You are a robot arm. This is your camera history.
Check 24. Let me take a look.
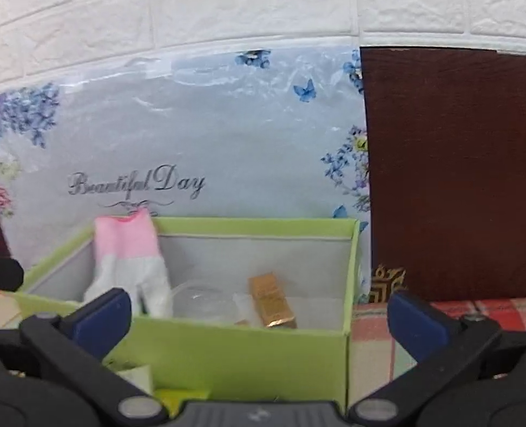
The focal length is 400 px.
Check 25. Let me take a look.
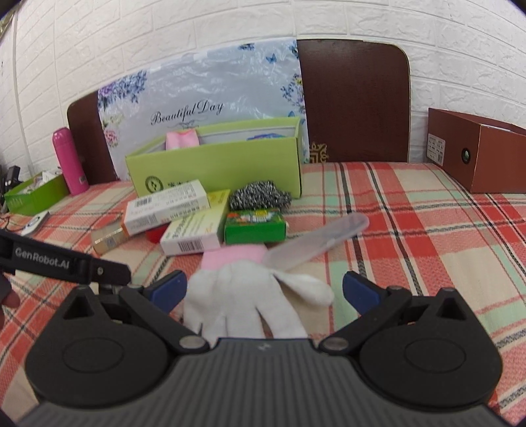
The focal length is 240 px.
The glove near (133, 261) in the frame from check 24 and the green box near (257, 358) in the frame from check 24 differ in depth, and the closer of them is the green box.
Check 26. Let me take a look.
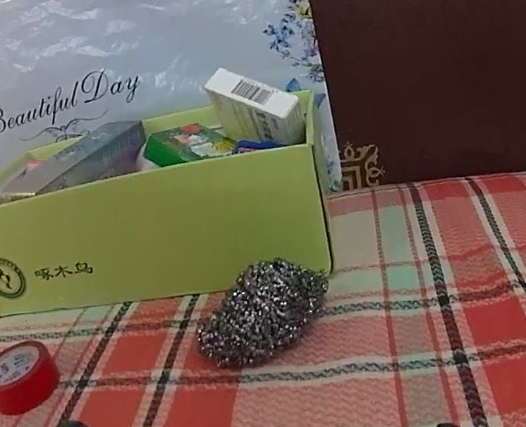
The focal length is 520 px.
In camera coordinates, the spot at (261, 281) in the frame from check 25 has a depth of 7.2 inches.
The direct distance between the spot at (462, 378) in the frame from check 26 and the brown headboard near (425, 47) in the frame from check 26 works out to 11.5 inches.
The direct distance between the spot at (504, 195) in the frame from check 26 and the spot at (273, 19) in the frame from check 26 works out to 9.2 inches.
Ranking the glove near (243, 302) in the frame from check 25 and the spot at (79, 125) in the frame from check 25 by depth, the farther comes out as the spot at (79, 125) in the frame from check 25.
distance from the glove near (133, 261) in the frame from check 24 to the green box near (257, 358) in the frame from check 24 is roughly 7.8 inches
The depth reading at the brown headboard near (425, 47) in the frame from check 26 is 16.4 inches.
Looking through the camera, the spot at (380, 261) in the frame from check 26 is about 13.2 inches away.
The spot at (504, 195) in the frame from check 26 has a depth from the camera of 14.9 inches.
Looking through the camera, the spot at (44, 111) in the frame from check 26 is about 18.3 inches away.
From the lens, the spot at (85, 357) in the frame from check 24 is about 2.8 inches away.
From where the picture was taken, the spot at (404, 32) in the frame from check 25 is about 12.8 inches away.
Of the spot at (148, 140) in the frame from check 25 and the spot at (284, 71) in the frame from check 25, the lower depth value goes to the spot at (284, 71) in the frame from check 25.
